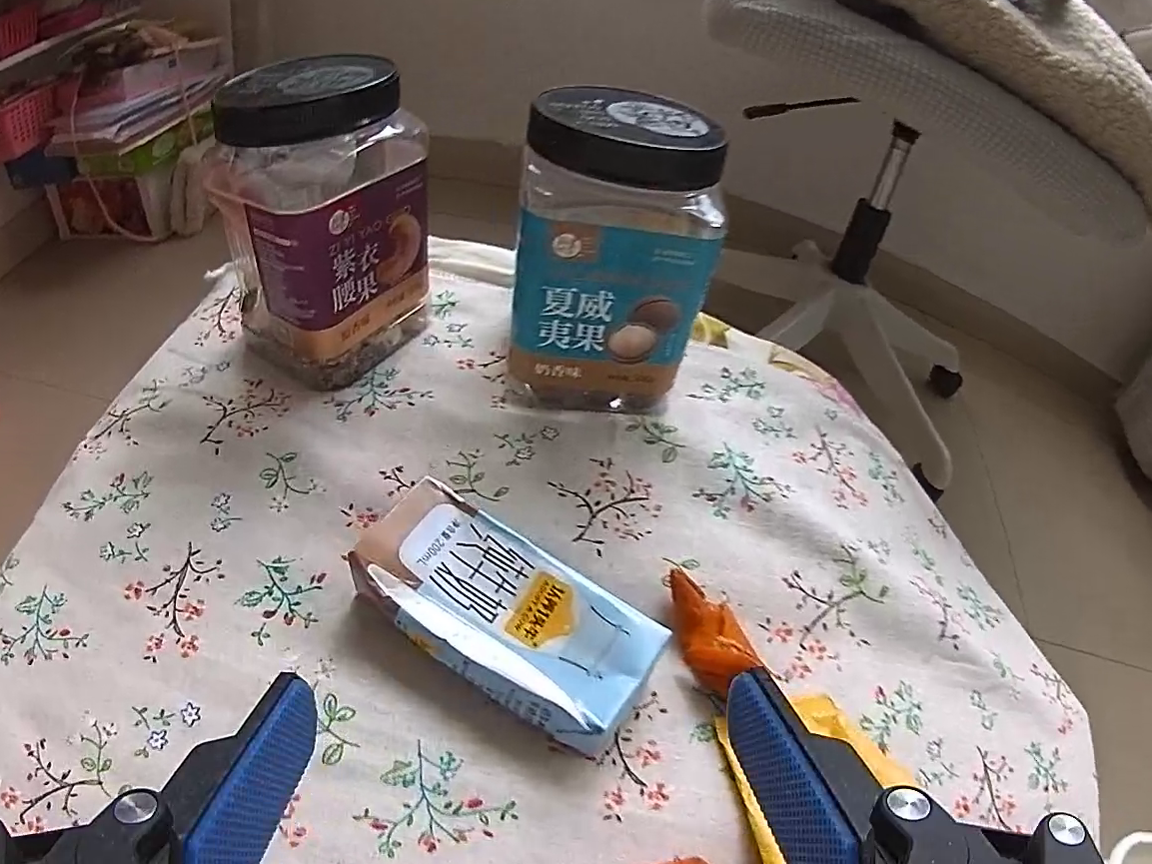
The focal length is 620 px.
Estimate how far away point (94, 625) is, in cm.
23.0
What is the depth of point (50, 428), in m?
0.631
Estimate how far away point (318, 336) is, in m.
0.296
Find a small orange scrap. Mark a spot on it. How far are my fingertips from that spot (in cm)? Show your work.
Where the fingertips would meet: pixel (521, 681), depth ≈ 13.1 cm
Small orange scrap: pixel (714, 645), depth ≈ 24.4 cm
Forward = object depth − fingertip depth = 24.4 − 13.1 = 11.3 cm
Right of the fingertips ≈ 8.0 cm
Down from the fingertips ≈ 1.7 cm
Straight-line distance = √(forward² + right² + down²) = √(11.3² + 8.0² + 1.7²) = 13.9 cm
